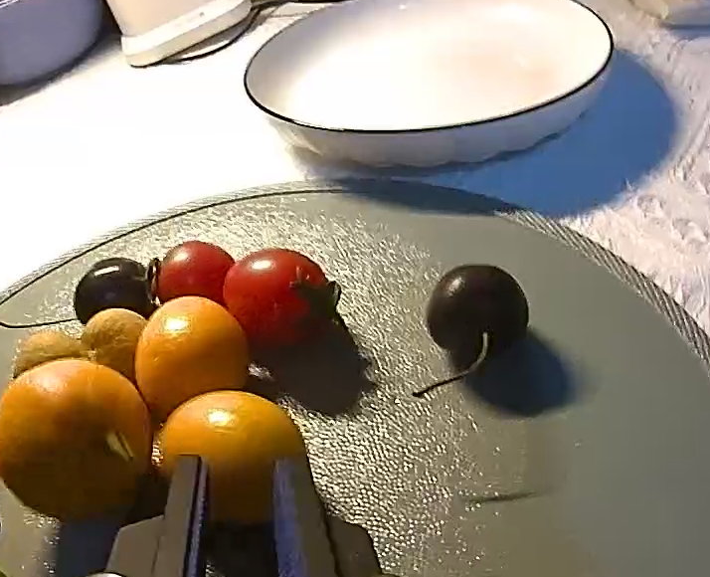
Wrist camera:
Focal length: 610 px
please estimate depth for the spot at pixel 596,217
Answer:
Maybe 209 millimetres.
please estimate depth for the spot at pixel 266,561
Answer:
Maybe 137 millimetres.
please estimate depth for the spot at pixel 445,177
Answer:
Maybe 238 millimetres.
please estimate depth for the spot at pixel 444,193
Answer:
Maybe 230 millimetres.
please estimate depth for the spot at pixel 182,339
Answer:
Maybe 155 millimetres.
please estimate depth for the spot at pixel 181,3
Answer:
Maybe 422 millimetres.
